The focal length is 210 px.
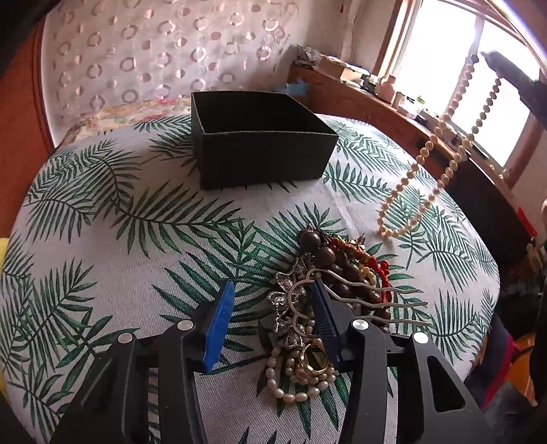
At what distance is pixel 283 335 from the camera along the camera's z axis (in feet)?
0.379

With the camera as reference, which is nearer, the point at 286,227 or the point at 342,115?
the point at 286,227

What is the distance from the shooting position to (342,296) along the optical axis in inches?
4.56

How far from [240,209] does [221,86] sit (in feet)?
6.830

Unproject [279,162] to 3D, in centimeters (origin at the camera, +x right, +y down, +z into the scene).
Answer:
(0.6, -6.4, 18.5)

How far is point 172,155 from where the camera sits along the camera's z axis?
206 millimetres

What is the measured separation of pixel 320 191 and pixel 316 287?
13.5cm

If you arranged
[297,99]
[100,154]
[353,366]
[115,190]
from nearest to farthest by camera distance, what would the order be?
[353,366]
[115,190]
[100,154]
[297,99]

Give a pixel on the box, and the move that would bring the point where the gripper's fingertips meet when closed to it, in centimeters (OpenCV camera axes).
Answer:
[263, 150], offset (-0.8, -10.4, 3.7)

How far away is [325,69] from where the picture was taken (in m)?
1.415

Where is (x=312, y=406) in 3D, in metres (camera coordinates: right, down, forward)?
(0.023, 0.103, 0.091)

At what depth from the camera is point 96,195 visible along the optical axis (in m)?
0.151

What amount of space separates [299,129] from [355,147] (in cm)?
13.3

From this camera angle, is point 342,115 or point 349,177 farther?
point 342,115

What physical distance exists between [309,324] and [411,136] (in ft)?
4.624

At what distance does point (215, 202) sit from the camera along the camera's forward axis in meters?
0.174

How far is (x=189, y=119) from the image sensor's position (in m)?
0.272

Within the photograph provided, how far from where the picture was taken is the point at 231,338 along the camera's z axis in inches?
4.39
